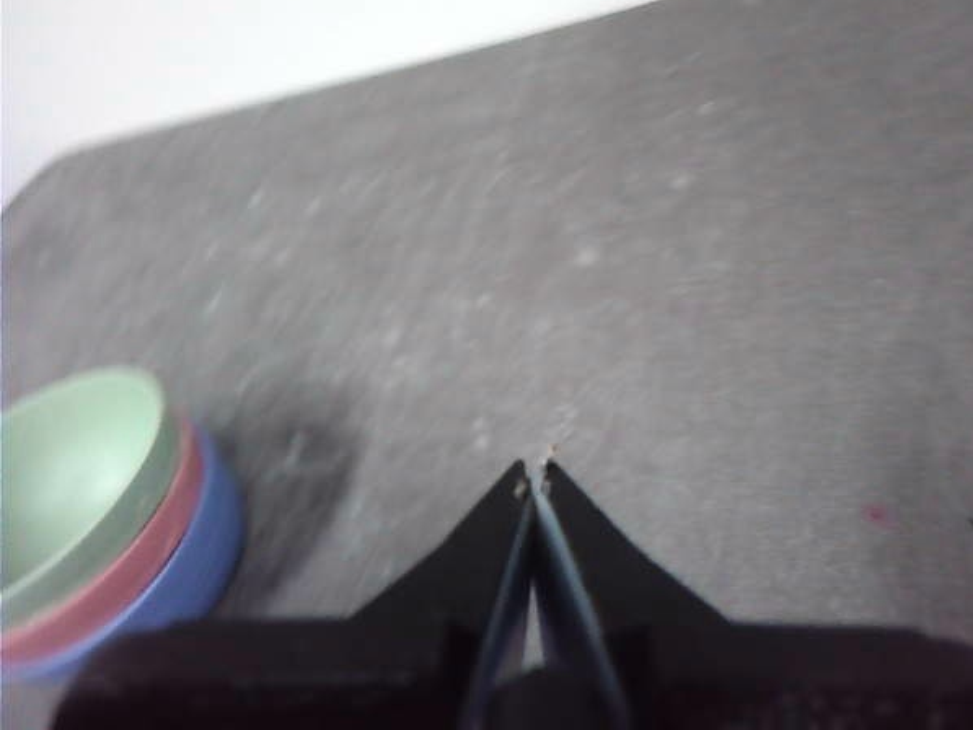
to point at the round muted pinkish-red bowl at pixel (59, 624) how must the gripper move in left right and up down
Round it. left: 0.19 metres, down: 0.15 metres
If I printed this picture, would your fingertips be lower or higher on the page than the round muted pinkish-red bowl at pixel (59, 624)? higher
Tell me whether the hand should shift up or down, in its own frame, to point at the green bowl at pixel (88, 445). down
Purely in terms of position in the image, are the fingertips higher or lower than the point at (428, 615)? higher
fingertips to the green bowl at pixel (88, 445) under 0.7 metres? yes
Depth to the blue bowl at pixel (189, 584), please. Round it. 0.35 metres
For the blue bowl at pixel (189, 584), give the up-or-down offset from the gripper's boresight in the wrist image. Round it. down: 0.16 metres
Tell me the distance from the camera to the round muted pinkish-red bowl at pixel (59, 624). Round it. 0.30 metres
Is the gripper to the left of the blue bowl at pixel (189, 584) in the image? no
